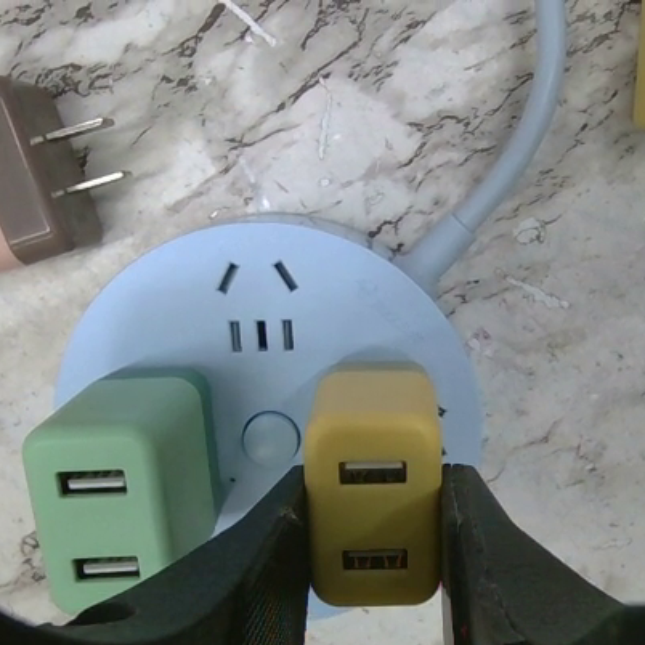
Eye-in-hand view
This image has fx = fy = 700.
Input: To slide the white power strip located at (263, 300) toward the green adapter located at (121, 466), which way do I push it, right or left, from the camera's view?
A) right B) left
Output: B) left
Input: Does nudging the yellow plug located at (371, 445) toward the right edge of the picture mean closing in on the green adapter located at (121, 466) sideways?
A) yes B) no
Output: B) no
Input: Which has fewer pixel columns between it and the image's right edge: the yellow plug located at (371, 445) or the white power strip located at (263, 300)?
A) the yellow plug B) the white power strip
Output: A) the yellow plug
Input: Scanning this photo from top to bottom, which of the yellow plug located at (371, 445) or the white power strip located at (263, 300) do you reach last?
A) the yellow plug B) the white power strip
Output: A) the yellow plug
